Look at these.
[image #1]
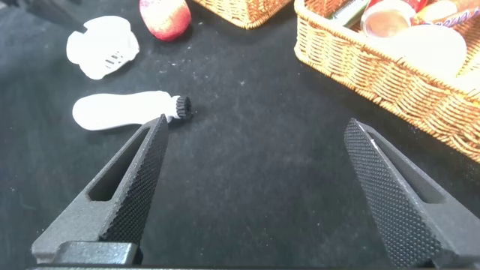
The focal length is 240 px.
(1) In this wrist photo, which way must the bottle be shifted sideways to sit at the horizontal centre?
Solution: Right
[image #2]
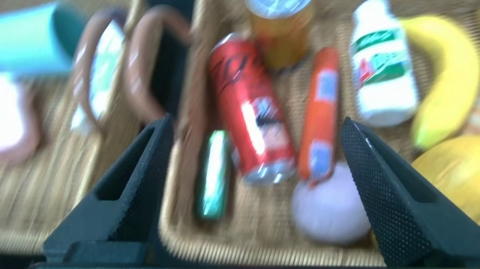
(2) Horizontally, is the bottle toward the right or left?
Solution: Right
